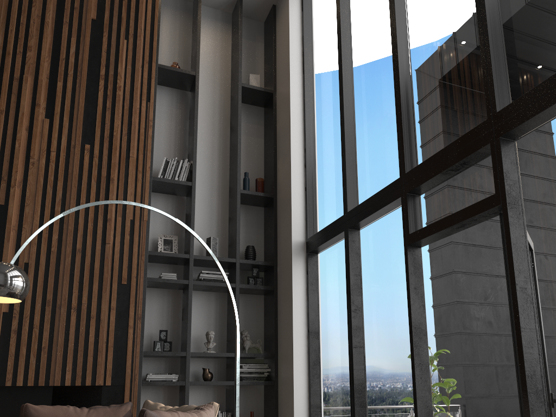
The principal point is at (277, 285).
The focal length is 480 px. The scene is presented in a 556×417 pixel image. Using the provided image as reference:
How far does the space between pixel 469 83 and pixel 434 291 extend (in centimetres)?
417

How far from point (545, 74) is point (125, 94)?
12.9ft

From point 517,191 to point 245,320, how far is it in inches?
135

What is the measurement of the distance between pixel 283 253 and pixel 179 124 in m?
2.03

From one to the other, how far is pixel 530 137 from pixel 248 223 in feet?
11.7

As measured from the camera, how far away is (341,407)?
14.2 ft

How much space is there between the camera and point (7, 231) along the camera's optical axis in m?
4.25

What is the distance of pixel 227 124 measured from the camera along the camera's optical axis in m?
5.86

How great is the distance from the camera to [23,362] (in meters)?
4.11

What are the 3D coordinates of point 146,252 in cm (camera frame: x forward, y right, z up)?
(485, -134, 34)

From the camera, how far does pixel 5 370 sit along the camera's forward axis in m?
4.08

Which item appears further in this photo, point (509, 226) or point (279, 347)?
point (279, 347)

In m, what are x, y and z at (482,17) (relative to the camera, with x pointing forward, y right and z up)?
(2.86, 1.23, 1.62)

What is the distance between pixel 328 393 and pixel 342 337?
23.4 inches

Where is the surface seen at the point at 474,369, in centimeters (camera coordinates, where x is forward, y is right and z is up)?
(631, 261, -111)

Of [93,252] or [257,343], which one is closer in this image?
[93,252]

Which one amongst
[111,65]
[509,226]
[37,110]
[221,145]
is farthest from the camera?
[221,145]

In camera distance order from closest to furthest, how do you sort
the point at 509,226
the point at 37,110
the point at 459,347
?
the point at 509,226, the point at 37,110, the point at 459,347

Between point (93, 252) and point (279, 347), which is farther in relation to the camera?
point (279, 347)

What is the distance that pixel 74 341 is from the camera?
4315 mm

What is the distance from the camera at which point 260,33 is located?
20.7 ft

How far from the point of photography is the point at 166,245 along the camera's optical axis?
5.15 meters

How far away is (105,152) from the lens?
473 cm
